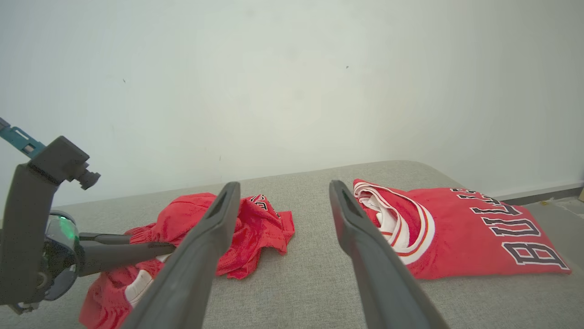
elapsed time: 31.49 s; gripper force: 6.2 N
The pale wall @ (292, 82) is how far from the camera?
~57.8 cm

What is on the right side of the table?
It is a red jersey with lettering on it.

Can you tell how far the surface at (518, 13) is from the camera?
~52.2 cm

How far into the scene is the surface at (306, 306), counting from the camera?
~21.6 cm

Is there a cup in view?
No, there isn't.

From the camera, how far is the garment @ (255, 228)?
~27.4 cm

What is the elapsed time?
The elapsed time is 31.49 s.

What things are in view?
Two red garments, a grey surface, a pale wall, dark gripper fingers and another gripper on the left are in view.

